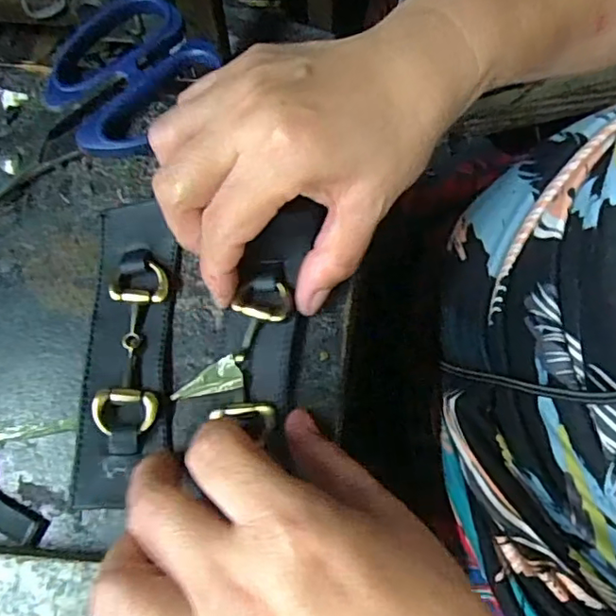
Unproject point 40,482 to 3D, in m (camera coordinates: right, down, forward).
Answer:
(-0.112, 0.073, 0.240)

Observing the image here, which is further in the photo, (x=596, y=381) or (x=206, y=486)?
(x=596, y=381)

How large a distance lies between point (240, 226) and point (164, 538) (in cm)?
11.0

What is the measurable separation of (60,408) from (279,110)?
0.15 metres

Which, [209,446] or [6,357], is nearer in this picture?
[209,446]

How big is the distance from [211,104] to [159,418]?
0.422ft

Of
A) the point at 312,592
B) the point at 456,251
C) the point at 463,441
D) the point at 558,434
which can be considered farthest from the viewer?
the point at 456,251

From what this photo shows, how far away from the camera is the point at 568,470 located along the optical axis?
0.25m

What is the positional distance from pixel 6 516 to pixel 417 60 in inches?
9.53

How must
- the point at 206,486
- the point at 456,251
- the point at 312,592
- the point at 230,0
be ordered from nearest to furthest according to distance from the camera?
1. the point at 312,592
2. the point at 206,486
3. the point at 456,251
4. the point at 230,0

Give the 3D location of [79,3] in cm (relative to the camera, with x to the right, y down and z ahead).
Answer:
(-34.6, -46.2, 86.7)

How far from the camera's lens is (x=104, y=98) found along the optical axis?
0.915ft

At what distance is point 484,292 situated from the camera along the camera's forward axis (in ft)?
0.98

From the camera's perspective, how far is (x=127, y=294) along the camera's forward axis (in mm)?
251

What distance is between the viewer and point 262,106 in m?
0.21

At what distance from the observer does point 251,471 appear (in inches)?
7.01

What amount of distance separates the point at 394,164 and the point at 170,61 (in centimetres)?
13.4

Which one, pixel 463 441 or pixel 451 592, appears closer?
pixel 451 592

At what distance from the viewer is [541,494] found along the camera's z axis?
0.27 metres

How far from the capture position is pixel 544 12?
0.24 meters

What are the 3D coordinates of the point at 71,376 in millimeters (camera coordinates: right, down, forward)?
(-104, 30, 250)

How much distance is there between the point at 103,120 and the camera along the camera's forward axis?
270 mm

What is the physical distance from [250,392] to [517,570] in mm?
171
